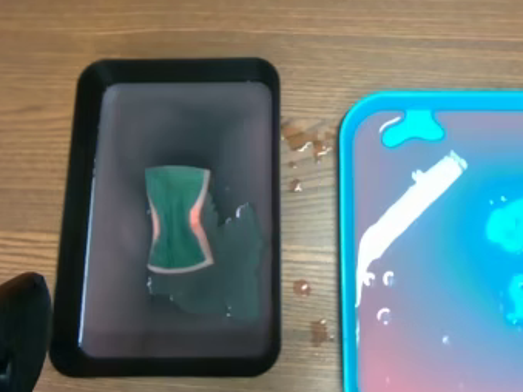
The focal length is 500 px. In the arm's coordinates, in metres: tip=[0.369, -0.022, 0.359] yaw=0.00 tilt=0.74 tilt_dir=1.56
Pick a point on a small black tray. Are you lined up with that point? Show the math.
Small black tray: pixel (93, 215)
Going straight down, the gripper lands at: (288, 278)
Offset right in the picture ≈ -0.181 m
Offset up in the picture ≈ 0.054 m
Picture right, in the arm's axes = (cos(yaw), sin(yaw)) = (cos(0.00), sin(0.00)) = (1.000, 0.000)
Picture up, in the arm's axes = (-sin(yaw), cos(yaw)) = (0.000, 1.000)
Move = offset right × picture right + offset up × picture up = -0.181 × (1.000, 0.000) + 0.054 × (0.000, 1.000) = (-0.181, 0.054) m
New position = tip + move = (0.369, -0.022) + (-0.181, 0.054) = (0.188, 0.032) m
Distance to move = √((-0.181)² + 0.054²) = 0.189 m
Lined up (within 0.02 m)? 0.189 ≥ 0.02, so no
